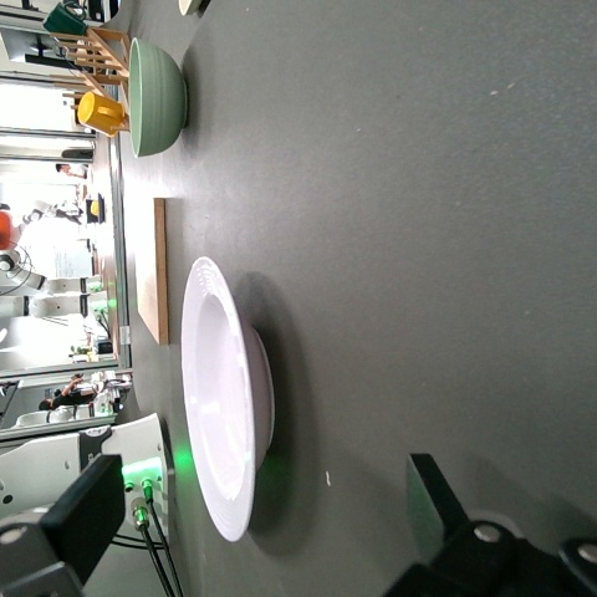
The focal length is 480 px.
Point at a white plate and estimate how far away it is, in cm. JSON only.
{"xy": [224, 357], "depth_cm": 42.4}
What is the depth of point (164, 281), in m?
0.770
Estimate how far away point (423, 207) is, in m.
0.187
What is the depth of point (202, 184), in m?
0.517
